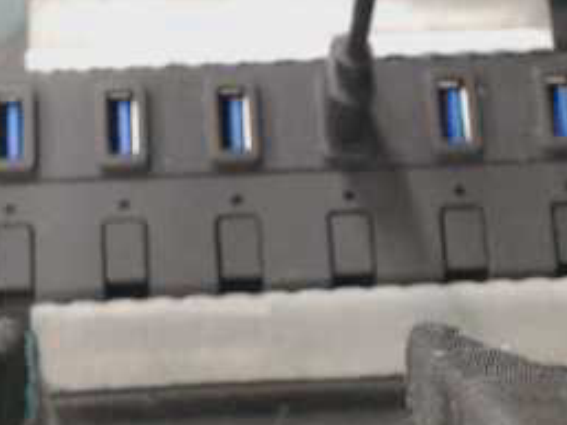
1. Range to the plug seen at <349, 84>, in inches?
9.9 inches
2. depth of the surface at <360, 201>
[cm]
26.6 centimetres
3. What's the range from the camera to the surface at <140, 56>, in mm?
275 millimetres
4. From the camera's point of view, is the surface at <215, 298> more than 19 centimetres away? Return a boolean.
true
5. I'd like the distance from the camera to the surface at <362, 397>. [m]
0.259 metres
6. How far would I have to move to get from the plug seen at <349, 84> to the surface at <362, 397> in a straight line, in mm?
56 millimetres
